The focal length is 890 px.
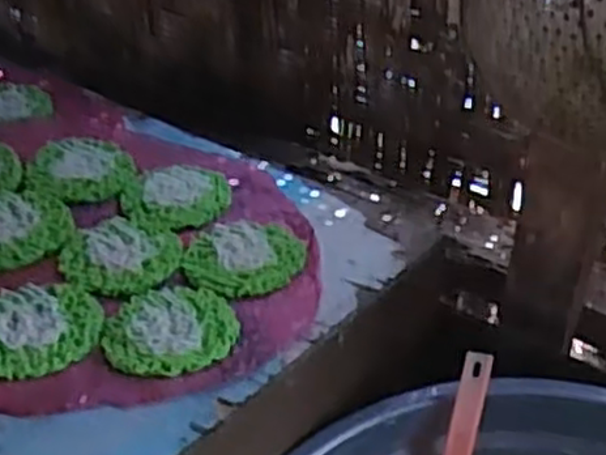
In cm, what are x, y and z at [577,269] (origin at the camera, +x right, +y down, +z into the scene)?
(21.0, 3.2, 66.5)

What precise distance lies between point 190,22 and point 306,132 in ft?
0.570

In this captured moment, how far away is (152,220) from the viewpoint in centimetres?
65.6

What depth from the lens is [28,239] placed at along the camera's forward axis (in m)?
0.630

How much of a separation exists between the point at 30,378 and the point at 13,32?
81.4cm

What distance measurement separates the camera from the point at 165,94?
1.058 meters

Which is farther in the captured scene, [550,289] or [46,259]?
[550,289]

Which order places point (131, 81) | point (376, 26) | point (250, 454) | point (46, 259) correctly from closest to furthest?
point (250, 454), point (46, 259), point (376, 26), point (131, 81)

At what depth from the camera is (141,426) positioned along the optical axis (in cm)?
49.6

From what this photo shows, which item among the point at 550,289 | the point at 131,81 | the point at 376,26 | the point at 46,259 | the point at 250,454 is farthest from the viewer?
the point at 131,81

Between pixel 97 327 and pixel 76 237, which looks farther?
pixel 76 237

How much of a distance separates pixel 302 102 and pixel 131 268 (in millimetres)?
394

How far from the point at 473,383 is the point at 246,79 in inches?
19.86

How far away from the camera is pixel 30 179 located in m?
0.693

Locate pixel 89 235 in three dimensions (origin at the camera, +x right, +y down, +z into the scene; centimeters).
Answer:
(-14.6, 0.6, 63.4)

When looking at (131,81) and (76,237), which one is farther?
(131,81)

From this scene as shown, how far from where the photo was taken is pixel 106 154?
0.719 meters

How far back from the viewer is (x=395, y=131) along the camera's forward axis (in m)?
0.899

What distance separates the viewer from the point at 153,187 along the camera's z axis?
26.90 inches

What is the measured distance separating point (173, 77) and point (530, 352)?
0.546 metres

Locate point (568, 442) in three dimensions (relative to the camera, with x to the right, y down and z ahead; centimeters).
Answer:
(18.9, 15.3, 61.6)

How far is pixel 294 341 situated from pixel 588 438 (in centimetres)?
22.8

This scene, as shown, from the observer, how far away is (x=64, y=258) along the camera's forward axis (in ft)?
2.015
